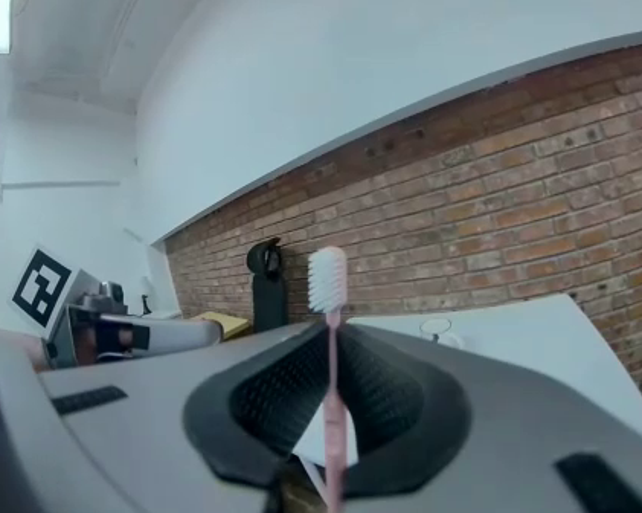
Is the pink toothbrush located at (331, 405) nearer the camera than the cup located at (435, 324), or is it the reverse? The pink toothbrush.
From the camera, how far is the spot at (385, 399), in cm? Around 8.0 centimetres.
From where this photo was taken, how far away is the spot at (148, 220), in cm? Around 192.7 centimetres.
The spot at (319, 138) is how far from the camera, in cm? Around 72.0 centimetres.
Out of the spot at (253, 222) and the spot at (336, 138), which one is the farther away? The spot at (253, 222).
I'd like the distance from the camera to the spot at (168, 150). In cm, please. Around 144.9 centimetres.
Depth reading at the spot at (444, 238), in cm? Around 69.4 centimetres.
